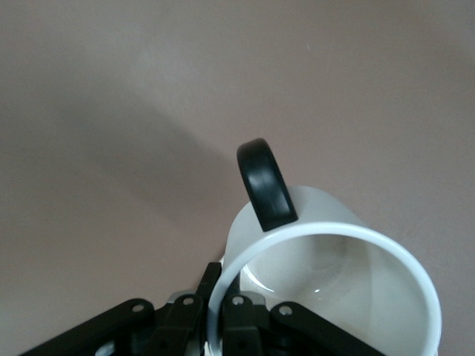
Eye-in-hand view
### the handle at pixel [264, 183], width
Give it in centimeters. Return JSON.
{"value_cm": 1.5}

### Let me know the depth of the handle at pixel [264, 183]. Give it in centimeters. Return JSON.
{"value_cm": 11.3}

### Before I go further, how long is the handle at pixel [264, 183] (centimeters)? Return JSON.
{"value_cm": 3.7}

